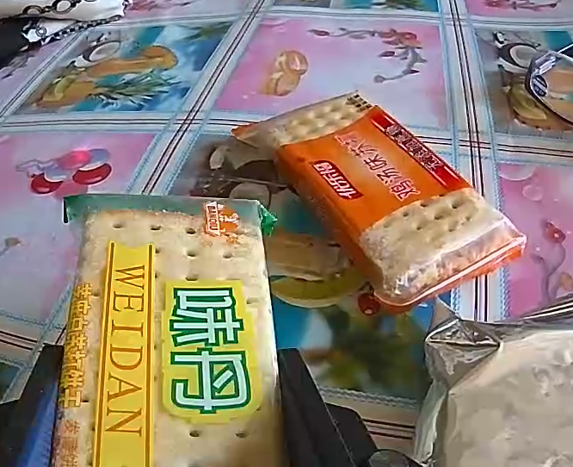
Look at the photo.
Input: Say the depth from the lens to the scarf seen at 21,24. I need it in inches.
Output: 14.7 inches
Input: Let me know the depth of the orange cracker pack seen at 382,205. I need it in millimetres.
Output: 193 millimetres
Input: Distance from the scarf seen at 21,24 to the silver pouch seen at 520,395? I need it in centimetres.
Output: 42.9 centimetres
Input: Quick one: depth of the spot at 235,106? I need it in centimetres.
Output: 28.3 centimetres
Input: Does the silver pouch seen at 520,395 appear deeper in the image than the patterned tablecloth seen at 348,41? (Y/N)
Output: N
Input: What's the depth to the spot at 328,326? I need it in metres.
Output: 0.184 metres
